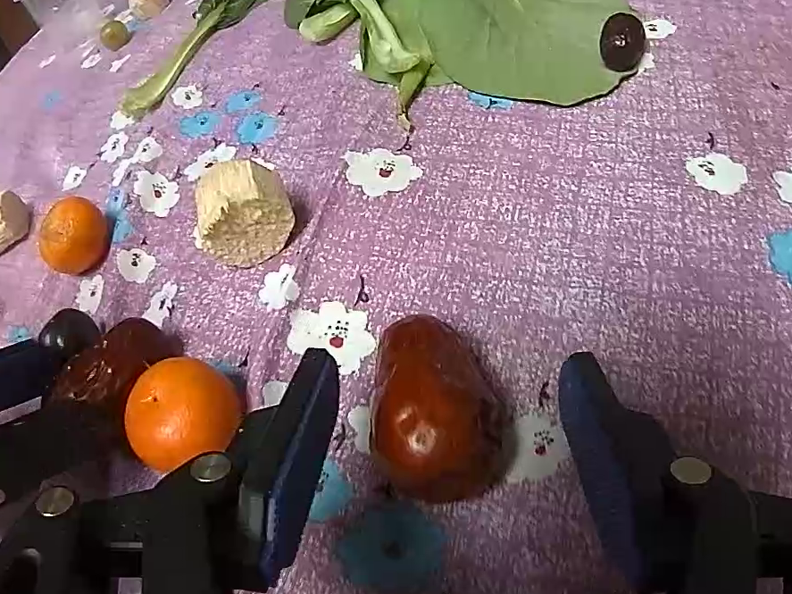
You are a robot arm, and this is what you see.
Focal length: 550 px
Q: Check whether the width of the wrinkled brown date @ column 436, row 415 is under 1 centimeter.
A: No.
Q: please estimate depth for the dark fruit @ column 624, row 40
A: Around 20.3 centimeters.
